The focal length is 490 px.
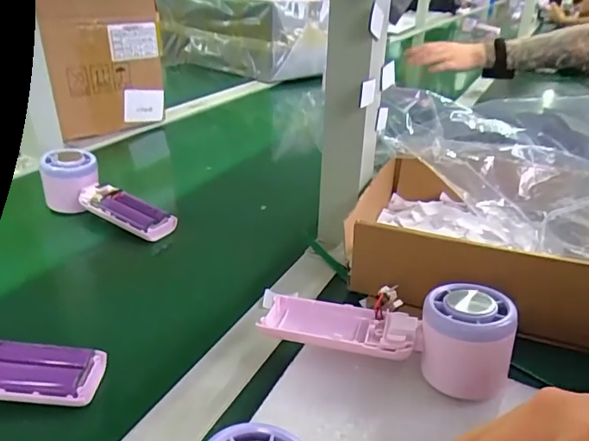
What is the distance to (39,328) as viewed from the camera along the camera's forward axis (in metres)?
0.744

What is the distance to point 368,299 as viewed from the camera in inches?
16.18

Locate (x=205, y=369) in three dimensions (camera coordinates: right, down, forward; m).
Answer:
(-0.062, 0.105, 0.347)

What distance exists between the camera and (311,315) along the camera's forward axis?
362mm

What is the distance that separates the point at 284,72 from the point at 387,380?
954 mm

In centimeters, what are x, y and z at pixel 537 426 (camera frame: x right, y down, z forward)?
(9.9, 8.4, 19.5)

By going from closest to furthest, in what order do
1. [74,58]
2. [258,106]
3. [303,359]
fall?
[303,359]
[74,58]
[258,106]

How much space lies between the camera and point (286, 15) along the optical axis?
1.067m

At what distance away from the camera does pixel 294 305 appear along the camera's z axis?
0.367 meters

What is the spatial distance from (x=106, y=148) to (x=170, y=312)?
0.902 ft

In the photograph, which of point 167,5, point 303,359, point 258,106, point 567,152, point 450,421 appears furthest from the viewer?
point 167,5

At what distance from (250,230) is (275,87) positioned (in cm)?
56.2

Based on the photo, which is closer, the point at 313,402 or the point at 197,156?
the point at 313,402

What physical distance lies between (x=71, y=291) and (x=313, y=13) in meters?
0.801

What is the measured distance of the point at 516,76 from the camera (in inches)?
43.59

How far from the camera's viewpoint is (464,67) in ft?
3.494

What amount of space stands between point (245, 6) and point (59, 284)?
2.345 feet

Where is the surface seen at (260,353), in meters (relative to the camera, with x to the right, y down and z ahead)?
(-0.025, 0.095, 0.351)

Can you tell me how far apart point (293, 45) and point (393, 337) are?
892mm

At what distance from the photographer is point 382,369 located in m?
0.325

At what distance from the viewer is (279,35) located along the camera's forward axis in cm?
107.6

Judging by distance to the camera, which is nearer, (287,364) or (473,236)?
(287,364)

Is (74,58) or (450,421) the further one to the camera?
(74,58)
